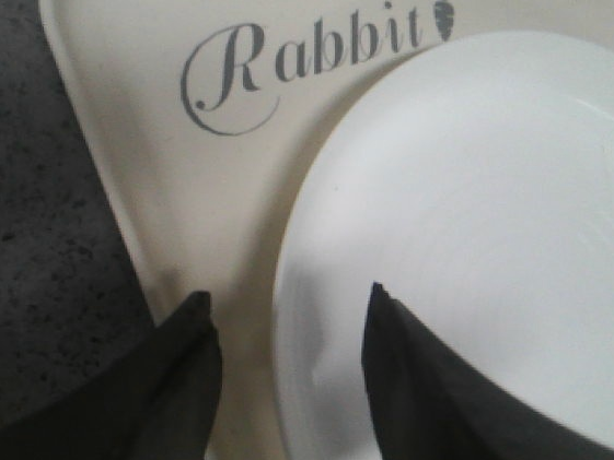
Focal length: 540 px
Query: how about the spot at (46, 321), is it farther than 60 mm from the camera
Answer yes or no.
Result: Yes
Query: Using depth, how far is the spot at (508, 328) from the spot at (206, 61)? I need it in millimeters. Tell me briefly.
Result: Somewhere around 122 mm.
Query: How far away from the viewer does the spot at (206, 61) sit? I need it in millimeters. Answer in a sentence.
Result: That's 153 mm.
